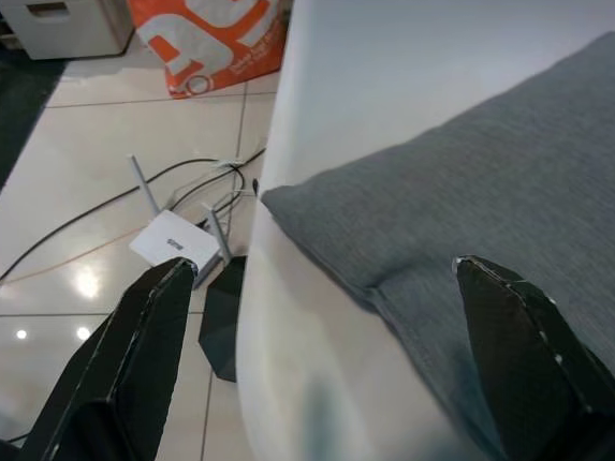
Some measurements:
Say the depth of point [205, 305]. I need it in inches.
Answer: Maybe 28.6 inches.
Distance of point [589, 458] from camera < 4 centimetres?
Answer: no
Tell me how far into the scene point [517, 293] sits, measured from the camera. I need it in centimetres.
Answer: That's 8.7 centimetres.
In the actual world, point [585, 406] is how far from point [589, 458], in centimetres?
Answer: Somewhere around 0.9 centimetres.
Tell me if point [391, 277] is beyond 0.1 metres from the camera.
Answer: yes
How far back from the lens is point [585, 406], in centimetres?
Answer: 6.8 centimetres or so.
